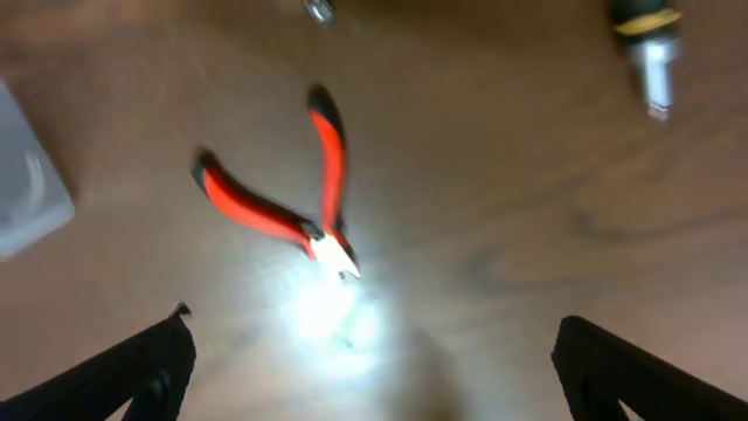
<question>To point the jaws dead-on at the yellow-and-black handle at pixel 645,28, how much should they move horizontally and vertically in the gripper's own frame? (in centimeters)</question>
<answer>13.9 centimeters right and 7.5 centimeters up should do it.</answer>
<question>remaining fingertip advance to the yellow-and-black handle at pixel 645,28? (in centimeters)</question>
<answer>Still 14.0 centimeters.</answer>
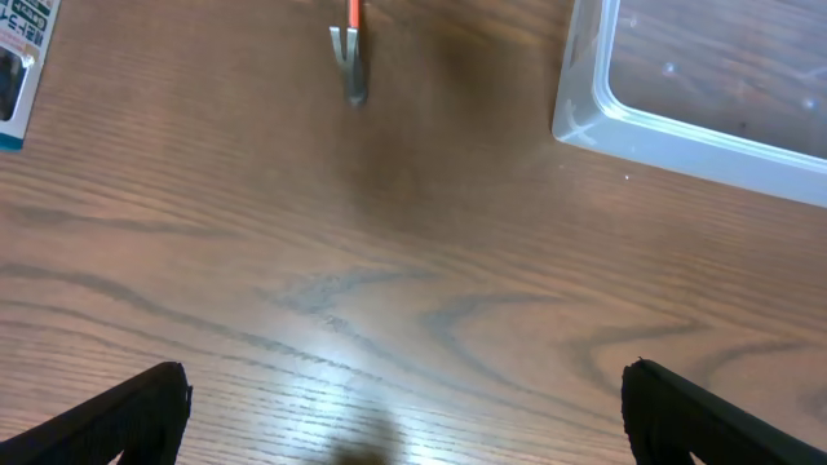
<question>To point the jaws dead-on at the blue-and-white box at pixel 20,65, how much should they move horizontally and vertically in the gripper's own frame? (in centimeters)</question>
<answer>27.0 centimeters left and 5.0 centimeters up should do it.</answer>
<question>remaining fingertip advance to the blue-and-white box at pixel 20,65? (in centimeters)</question>
<answer>Still 23.3 centimeters.</answer>
